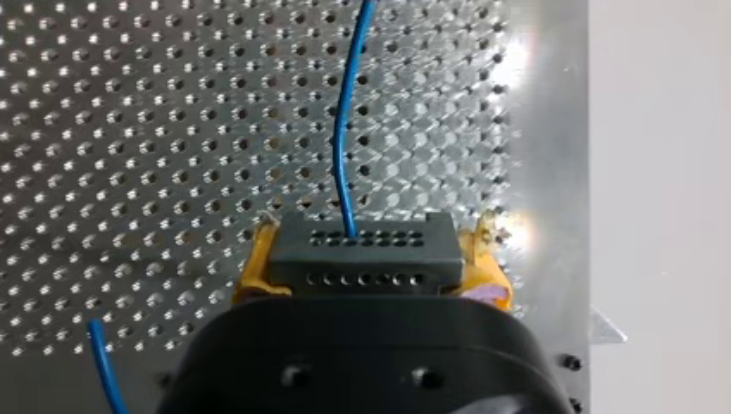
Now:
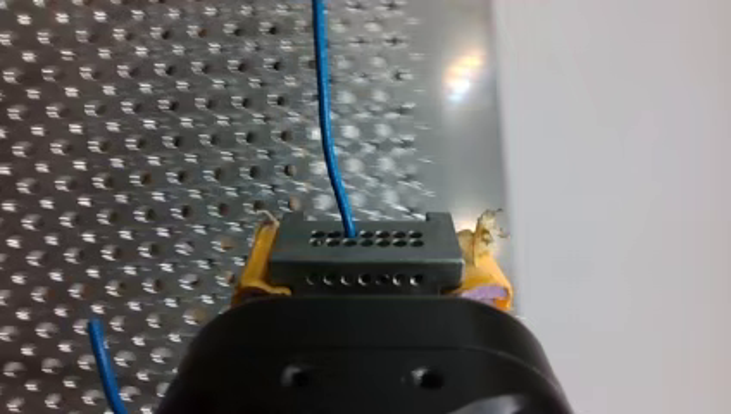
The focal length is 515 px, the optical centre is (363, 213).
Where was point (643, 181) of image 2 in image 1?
[712, 134]
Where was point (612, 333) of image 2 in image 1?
[676, 272]
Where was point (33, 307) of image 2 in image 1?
[176, 218]
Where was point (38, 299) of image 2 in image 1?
[180, 211]
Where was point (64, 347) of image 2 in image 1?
[199, 253]
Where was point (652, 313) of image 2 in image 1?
[714, 255]
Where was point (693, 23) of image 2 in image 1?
out of view
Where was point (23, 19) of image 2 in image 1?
out of view
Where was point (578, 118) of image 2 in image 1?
[654, 73]
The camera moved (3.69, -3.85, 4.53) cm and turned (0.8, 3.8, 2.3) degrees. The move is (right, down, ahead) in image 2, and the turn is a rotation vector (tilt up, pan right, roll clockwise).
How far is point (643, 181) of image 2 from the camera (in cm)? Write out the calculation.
Match in image 1: (712, 134)
Lens distortion: small
With the camera's turn undone = (712, 134) rotated by (-0.8, -3.8, -2.3) degrees = (660, 132)
Parallax in y = 132 − 181 = -49 px
Pixels from centre = 132 − 213 = -81 px
Depth = (focal length × move down − pixels from centre × move ahead) / parallax = (515 × (-3.85) − (-81) × 4.53) / (-49) = (-1982.75 − (-366.93)) / (-49) = -1615.82 / (-49) = 33.0 cm
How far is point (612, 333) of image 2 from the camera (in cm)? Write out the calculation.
Match in image 1: (676, 272)
Lens distortion: small
With the camera's turn undone = (676, 272) rotated by (-0.8, -3.8, -2.3) degrees = (634, 265)
Parallax in y = 265 − 333 = -68 px
Pixels from centre = 265 − 213 = 52 px
Depth = (focal length × move down − pixels from centre × move ahead) / parallax = (515 × (-3.85) − 52 × 4.53) / (-68) = (-1982.75 − 235.56) / (-68) = -2218.31 / (-68) = 32.6 cm
